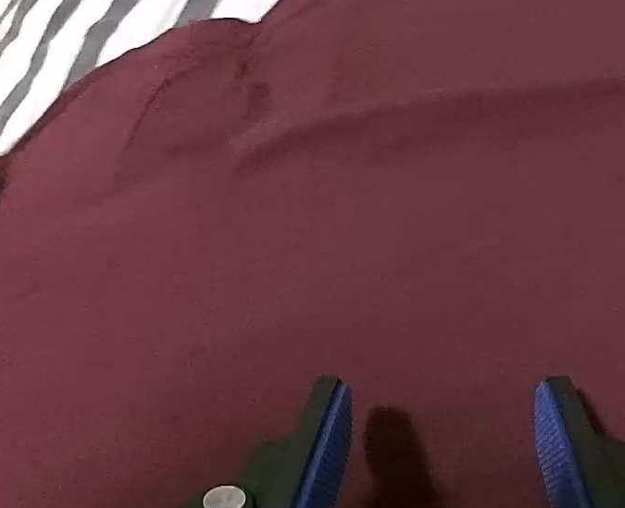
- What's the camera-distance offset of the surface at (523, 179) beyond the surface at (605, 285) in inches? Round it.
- Taking the surface at (605, 285) as the reference, the surface at (523, 179) is farther away by 1 inch.
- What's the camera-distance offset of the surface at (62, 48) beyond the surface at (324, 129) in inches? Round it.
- Taking the surface at (324, 129) as the reference, the surface at (62, 48) is farther away by 8 inches.
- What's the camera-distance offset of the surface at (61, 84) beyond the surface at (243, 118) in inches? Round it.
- Taking the surface at (243, 118) as the reference, the surface at (61, 84) is farther away by 6 inches.
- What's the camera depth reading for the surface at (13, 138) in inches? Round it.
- The surface at (13, 138) lies at roughly 14 inches from the camera.
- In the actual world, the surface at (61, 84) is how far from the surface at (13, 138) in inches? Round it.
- Between the surface at (61, 84) and the surface at (13, 138), the distance is 2 inches.
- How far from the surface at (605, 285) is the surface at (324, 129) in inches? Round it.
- Measured in 3D, the distance from the surface at (324, 129) to the surface at (605, 285) is 4 inches.
